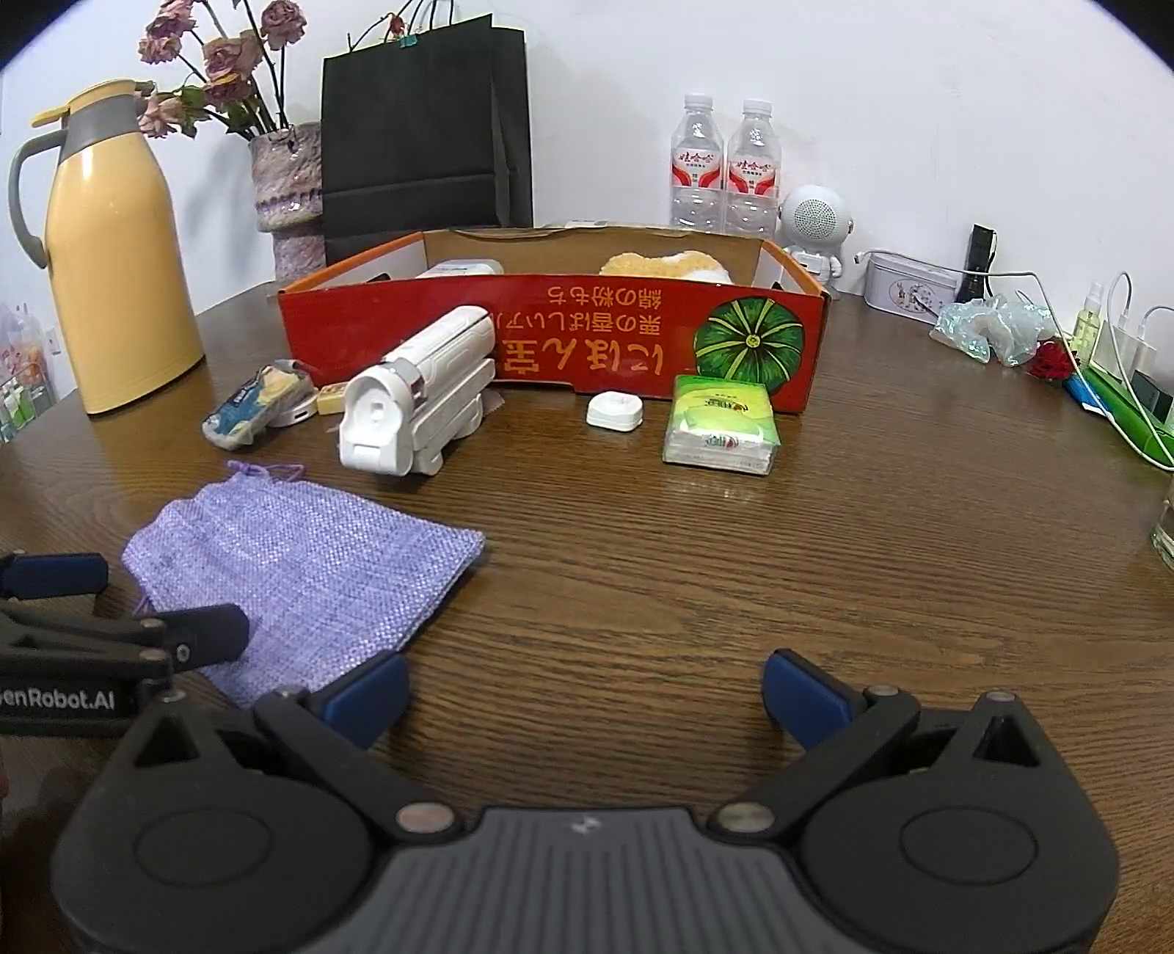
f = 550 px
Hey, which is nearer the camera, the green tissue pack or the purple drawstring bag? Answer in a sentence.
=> That would be the purple drawstring bag.
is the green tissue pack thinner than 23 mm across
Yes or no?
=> no
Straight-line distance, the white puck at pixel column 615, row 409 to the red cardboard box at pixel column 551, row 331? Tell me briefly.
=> Estimated: 58 mm.
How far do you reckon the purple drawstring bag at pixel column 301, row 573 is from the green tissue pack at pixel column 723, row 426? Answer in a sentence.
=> My estimate is 184 mm.
